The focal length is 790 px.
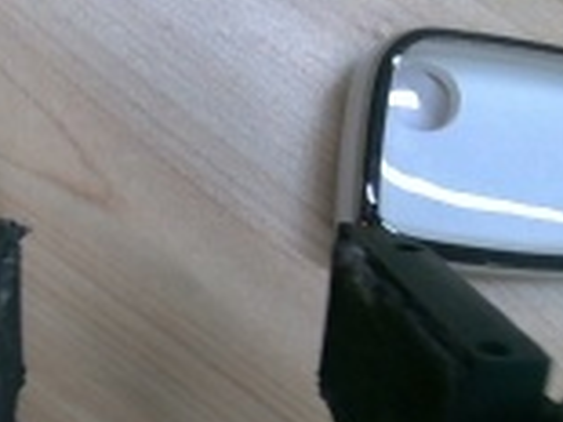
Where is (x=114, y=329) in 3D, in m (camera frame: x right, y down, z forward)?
(-0.030, 0.021, 0.140)

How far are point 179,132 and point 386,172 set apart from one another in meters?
0.037

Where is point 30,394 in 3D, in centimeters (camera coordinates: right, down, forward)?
(-4.5, 3.3, 13.5)

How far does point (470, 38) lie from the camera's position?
148 millimetres

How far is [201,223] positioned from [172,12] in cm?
4.0

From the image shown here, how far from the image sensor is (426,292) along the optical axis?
8.7cm

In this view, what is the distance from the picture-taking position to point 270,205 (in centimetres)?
15.1

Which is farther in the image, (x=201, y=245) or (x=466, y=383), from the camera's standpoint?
(x=201, y=245)

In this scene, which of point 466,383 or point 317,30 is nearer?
point 466,383

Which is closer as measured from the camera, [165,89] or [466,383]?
[466,383]

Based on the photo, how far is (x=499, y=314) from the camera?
83 mm

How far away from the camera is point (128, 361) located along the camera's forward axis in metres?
0.140

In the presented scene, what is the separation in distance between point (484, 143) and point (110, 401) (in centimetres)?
7.9

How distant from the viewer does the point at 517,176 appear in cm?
14.8

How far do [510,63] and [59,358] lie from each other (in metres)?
0.094

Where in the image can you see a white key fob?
[521,150]

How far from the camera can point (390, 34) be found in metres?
0.161

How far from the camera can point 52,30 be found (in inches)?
5.61
